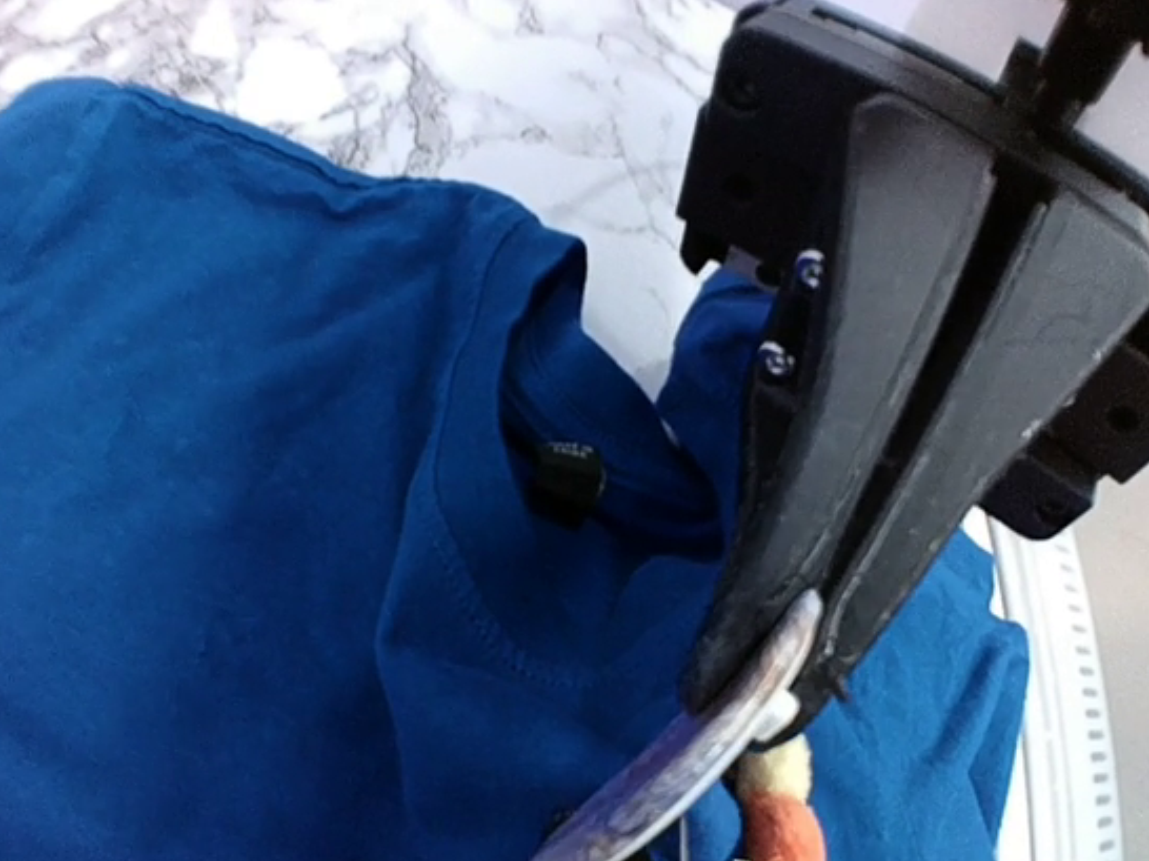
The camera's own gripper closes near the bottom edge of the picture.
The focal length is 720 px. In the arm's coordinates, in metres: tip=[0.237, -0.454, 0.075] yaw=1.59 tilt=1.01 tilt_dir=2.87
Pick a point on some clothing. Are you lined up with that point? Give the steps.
Clothing: at (274, 681)
Where the gripper would land if lowered straight down: (592, 840)
Gap right in the picture ≈ -0.046 m
Gap up in the picture ≈ 0.028 m
Picture right, in the arm's axes = (cos(yaw), sin(yaw)) = (cos(1.59), sin(1.59)) = (-0.019, 1.000)
Picture up, in the arm's axes = (-sin(yaw), cos(yaw)) = (-1.000, -0.019)
Move = gap right × picture right + gap up × picture up = -0.046 × (-0.019, 1.000) + 0.028 × (-1.000, -0.019) = (-0.027, -0.047) m
New position = tip + move = (0.237, -0.454) + (-0.027, -0.047) = (0.210, -0.501) m
Distance to move = √((-0.027)² + (-0.047)²) = 0.054 m
Lined up (within 0.02 m)? 0.054 ≥ 0.02, so no
